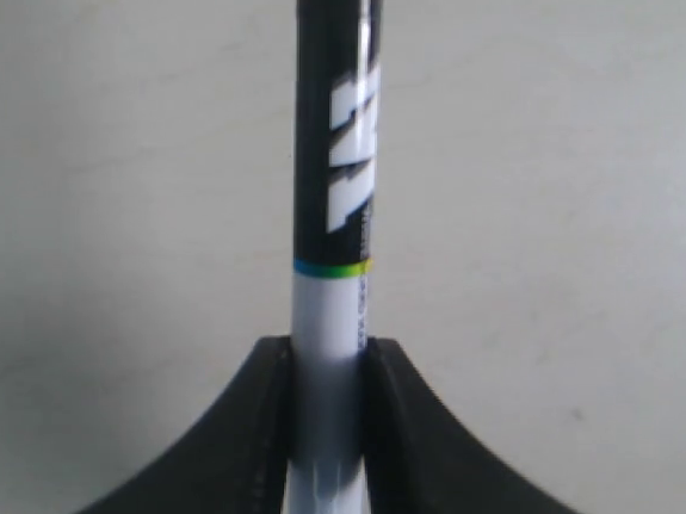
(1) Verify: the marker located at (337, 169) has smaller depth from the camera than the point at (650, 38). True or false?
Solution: true
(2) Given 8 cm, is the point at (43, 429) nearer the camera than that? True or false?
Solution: false
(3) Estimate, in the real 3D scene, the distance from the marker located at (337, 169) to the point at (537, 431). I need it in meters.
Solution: 0.113 m
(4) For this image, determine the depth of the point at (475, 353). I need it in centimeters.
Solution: I'd estimate 16.4 cm.
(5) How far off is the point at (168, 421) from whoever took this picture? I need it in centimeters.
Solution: The depth is 15.3 cm.
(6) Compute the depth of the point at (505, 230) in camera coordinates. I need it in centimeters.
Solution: 16.1 cm from the camera.
